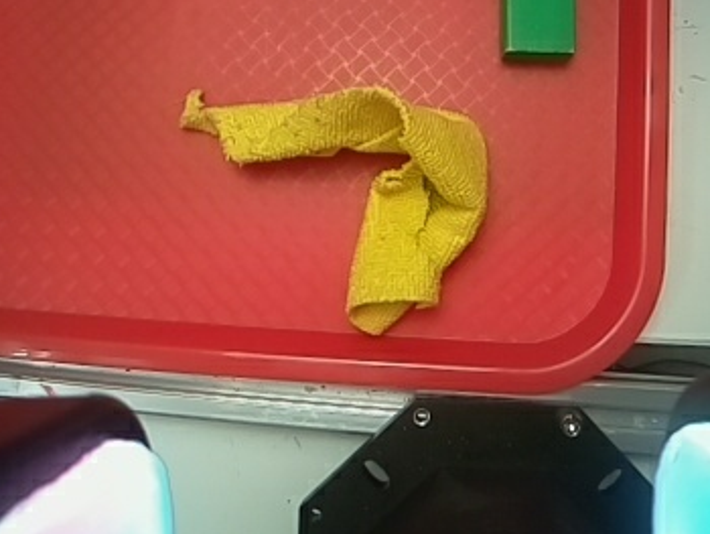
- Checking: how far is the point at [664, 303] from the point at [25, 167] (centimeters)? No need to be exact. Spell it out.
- twenty-nine centimetres
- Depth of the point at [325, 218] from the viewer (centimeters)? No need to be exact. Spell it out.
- twenty-nine centimetres
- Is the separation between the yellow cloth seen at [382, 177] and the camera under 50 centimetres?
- yes
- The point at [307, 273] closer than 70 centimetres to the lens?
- yes
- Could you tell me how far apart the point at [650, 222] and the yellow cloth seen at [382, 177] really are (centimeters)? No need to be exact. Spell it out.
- eleven centimetres
